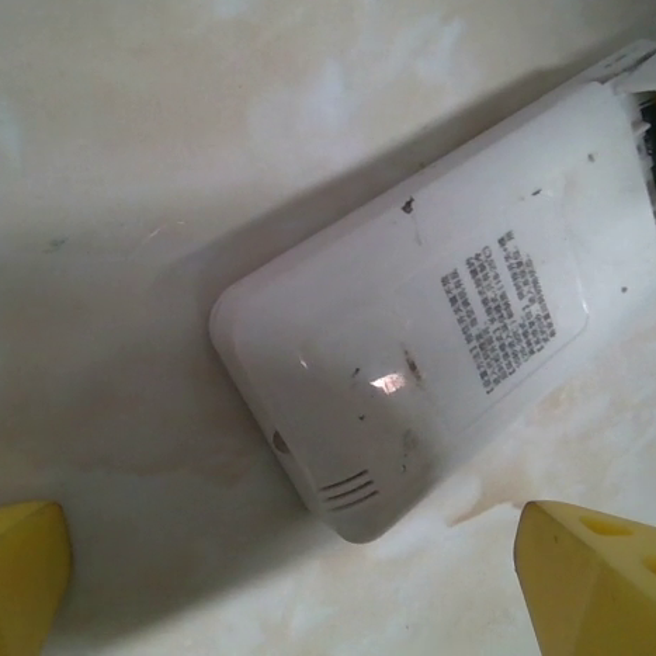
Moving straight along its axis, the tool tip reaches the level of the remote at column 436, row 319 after 2 cm.
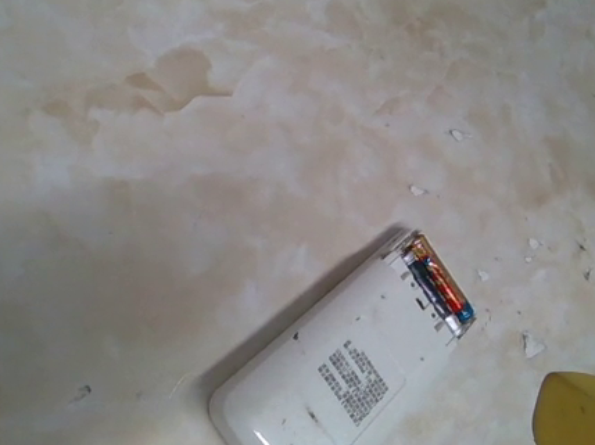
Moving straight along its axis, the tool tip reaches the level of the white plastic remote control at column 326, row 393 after 8 cm.
